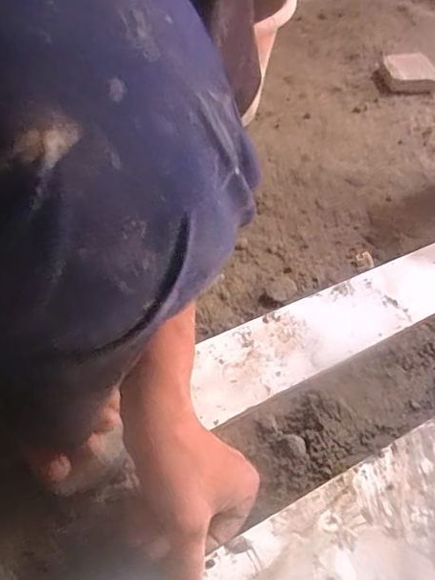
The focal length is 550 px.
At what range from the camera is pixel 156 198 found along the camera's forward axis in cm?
16.5

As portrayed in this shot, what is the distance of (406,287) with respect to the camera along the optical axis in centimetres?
55.6

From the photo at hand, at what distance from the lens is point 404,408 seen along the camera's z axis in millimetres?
474

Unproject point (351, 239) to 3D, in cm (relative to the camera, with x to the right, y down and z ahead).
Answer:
(15.6, -5.8, 62.8)

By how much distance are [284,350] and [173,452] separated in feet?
0.633

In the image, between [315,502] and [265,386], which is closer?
[315,502]

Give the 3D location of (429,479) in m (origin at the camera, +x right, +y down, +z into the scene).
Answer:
(0.162, 0.144, 0.402)

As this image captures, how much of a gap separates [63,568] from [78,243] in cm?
34.7

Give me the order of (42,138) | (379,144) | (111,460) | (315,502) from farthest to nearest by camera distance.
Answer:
(379,144) > (111,460) > (315,502) > (42,138)

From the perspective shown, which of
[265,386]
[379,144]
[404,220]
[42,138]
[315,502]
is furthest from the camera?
[379,144]

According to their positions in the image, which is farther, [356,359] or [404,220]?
[404,220]

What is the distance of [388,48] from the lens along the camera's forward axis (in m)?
0.883

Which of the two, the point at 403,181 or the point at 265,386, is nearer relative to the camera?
the point at 265,386

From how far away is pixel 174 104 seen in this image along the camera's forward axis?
0.538ft

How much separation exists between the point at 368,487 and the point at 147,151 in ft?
1.090

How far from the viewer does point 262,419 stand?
0.478 meters

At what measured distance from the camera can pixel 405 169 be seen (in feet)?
2.292

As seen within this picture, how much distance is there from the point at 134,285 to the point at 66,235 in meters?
0.028

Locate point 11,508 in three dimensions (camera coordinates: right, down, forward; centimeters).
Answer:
(-16.3, 17.6, 45.2)

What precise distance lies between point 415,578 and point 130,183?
340mm

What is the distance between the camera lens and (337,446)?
452mm

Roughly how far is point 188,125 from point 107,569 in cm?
33.7

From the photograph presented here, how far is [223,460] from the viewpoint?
1.221 feet
